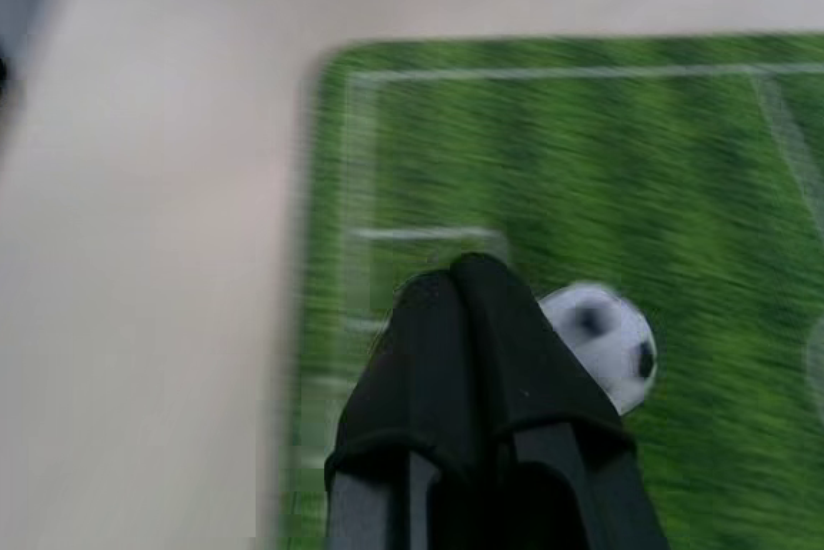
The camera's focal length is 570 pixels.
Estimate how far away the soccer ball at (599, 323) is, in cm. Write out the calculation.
True span ≈ 2.5 cm
Opposite edges: (570, 286), (650, 389)
Span in the image = sqrt((650 - 570)^2 + (389 - 286)^2) = 130 px
Depth = focal length * true span / span in the image = 570 * 2.5 / 130 = 11.0 cm
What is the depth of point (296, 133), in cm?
14.0
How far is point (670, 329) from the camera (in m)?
0.114
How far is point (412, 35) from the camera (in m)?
0.160
